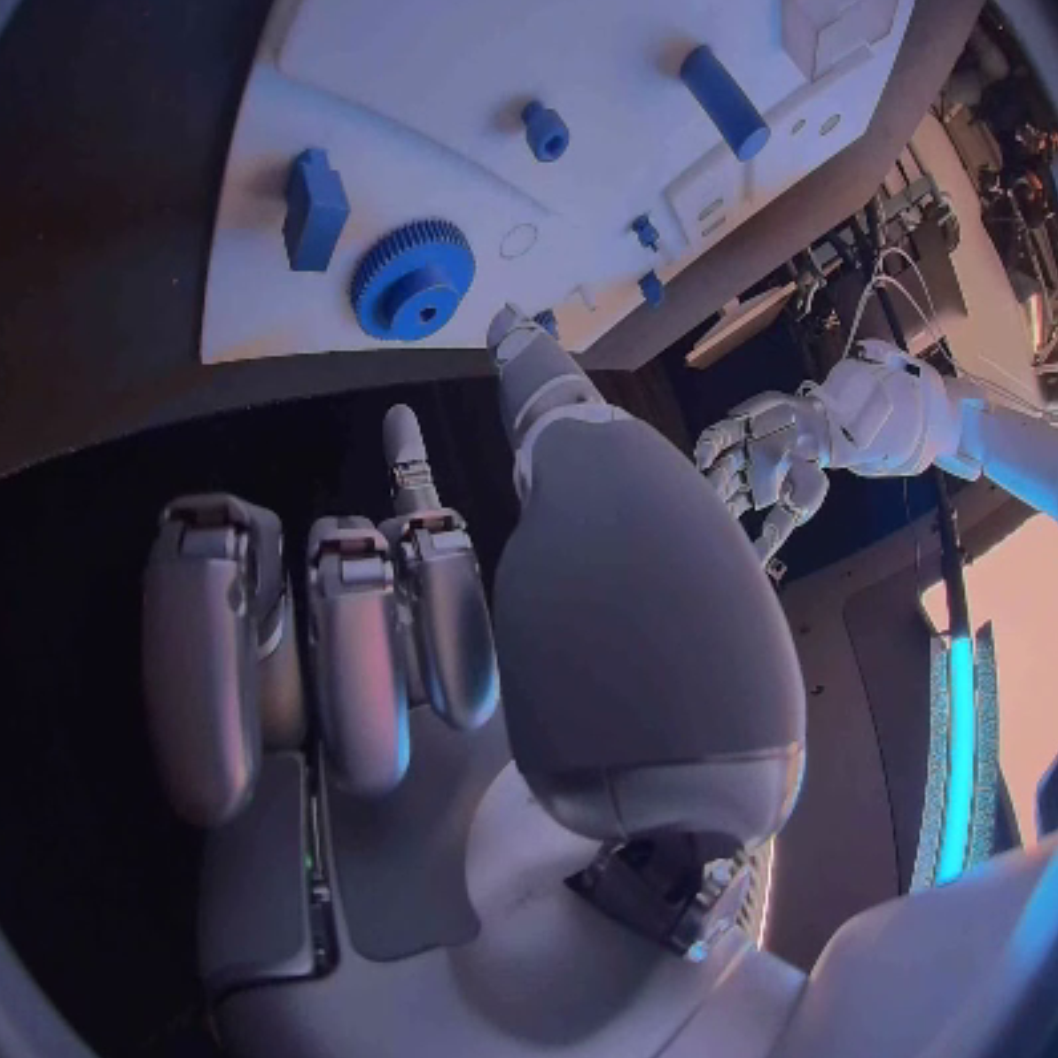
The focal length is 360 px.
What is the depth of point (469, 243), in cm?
16.7
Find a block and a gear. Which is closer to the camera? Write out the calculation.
Block: at (317, 208), depth ≈ 8.0 cm
Gear: at (416, 280), depth ≈ 14.6 cm
Depths: 8.0 < 14.6
Answer: block
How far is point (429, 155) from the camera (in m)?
0.110
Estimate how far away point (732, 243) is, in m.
0.327
